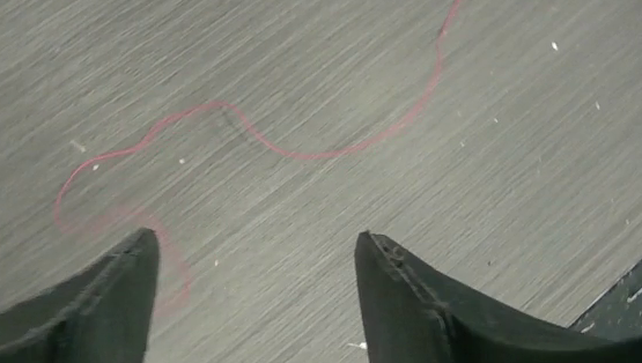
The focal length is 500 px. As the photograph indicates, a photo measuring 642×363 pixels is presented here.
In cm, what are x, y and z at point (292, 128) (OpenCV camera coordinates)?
(-2.1, -3.7, 35.4)

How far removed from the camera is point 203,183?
33.6 cm

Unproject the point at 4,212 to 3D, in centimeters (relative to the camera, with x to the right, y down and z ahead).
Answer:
(-20.2, 2.0, 30.0)

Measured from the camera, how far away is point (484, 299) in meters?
0.096

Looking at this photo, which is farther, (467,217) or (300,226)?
(467,217)

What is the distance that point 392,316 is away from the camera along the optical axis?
0.111 metres

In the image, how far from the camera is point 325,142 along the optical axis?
1.187 feet

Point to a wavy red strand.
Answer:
(323, 154)

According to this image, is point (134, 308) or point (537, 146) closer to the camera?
point (134, 308)

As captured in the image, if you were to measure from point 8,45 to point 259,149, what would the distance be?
17.6 centimetres

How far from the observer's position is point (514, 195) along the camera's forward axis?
40.7 centimetres

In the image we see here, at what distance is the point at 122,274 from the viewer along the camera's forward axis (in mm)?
104

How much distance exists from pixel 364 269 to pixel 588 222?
35.4cm

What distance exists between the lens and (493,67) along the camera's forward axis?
0.401 metres

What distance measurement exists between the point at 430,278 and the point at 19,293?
0.297 metres

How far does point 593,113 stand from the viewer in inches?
16.85

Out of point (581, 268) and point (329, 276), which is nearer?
point (329, 276)

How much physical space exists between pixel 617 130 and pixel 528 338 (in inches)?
16.84
